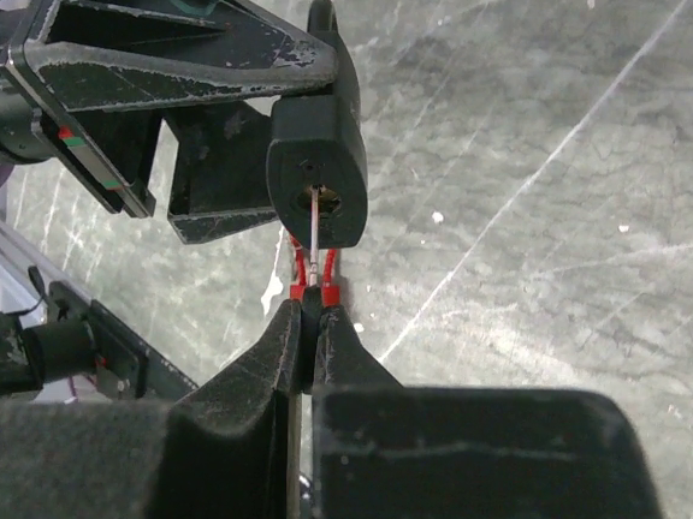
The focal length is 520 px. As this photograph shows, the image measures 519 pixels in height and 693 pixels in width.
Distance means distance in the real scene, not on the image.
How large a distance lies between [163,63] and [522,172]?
19.6 cm

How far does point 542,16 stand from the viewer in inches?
10.16

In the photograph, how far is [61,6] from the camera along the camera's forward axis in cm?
14.3

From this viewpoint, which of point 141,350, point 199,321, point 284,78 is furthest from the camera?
point 141,350

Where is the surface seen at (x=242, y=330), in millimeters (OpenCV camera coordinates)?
(-85, 58, 426)

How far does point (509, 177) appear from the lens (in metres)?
0.278

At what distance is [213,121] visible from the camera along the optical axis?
217mm

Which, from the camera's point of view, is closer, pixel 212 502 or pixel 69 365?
pixel 212 502

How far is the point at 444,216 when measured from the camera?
304 mm

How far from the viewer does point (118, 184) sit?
0.184m

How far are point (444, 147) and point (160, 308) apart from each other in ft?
1.066

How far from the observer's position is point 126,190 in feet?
0.623

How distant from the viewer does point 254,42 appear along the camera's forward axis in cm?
15.0

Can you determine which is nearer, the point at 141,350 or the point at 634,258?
the point at 634,258

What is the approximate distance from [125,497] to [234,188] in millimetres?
179

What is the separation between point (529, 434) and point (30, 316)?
751 millimetres

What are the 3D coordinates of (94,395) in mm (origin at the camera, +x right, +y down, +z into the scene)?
(-285, 154, 587)

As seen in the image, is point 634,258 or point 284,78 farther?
point 634,258

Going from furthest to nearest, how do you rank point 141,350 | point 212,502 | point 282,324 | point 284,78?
point 141,350, point 284,78, point 282,324, point 212,502

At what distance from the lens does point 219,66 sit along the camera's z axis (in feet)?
0.481

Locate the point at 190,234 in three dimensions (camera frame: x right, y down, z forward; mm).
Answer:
(-64, -10, 212)

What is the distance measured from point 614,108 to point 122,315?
1.594 feet

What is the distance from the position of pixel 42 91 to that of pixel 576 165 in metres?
0.229
